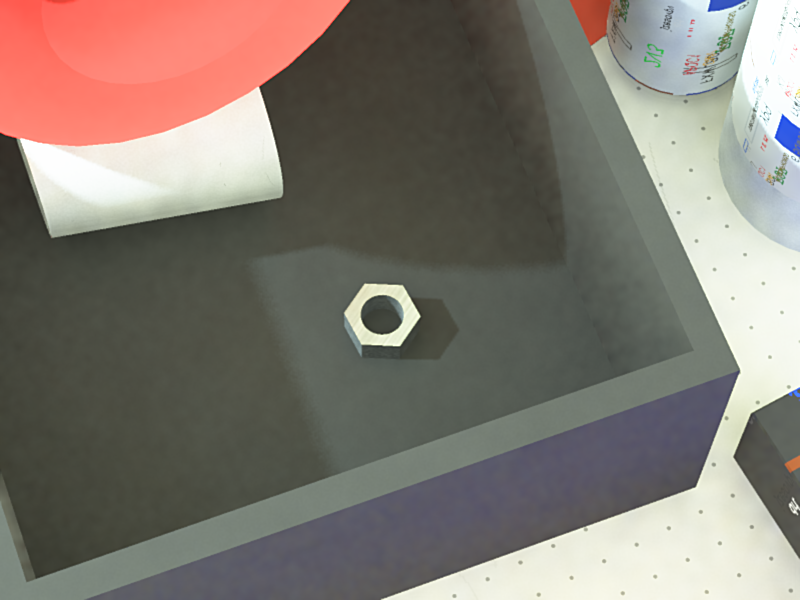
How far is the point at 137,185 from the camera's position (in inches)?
35.64

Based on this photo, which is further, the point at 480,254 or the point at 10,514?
the point at 480,254

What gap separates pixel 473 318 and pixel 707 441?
11.9 centimetres

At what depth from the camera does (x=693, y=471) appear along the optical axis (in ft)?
2.96

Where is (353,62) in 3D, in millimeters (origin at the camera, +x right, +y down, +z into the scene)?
(-19, -98, 994)

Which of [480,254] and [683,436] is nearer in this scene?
[683,436]

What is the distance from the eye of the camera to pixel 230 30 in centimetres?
88.6

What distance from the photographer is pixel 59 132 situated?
86.3 centimetres

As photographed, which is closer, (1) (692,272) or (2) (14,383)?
(1) (692,272)

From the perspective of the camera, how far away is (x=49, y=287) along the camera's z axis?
951 millimetres

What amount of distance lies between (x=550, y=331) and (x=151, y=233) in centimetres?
16.4

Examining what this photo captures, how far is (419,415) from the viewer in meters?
0.93

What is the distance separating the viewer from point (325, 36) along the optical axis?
1.00 m

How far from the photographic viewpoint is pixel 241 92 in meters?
0.84

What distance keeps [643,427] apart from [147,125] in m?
0.20

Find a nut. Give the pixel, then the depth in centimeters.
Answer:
(388, 301), 94.2 centimeters

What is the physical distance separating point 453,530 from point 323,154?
0.625ft

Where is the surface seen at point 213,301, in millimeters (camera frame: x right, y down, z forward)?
(-74, 1, 950)
